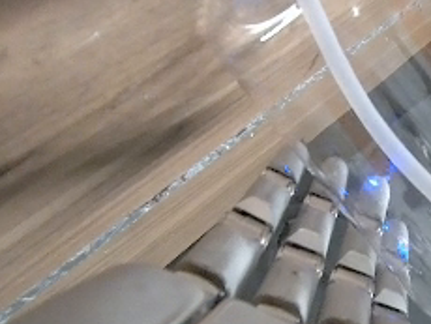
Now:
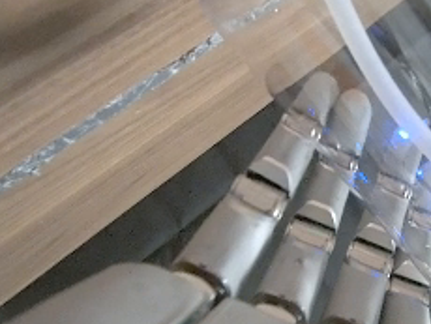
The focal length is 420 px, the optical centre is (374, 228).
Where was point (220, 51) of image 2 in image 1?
[196, 178]
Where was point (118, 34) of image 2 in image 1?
[88, 200]
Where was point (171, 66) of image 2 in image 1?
[145, 204]
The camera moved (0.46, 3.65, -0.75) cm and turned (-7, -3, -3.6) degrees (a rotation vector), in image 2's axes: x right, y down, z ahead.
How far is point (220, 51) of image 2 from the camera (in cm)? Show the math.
Match in image 1: (196, 178)
Lens distortion: small, but non-square pixels can throw off triangulation
Depth ≈ 26.2 cm
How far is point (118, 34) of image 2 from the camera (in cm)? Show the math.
Match in image 1: (88, 200)
Lens distortion: small, but non-square pixels can throw off triangulation
Depth ≈ 17.1 cm
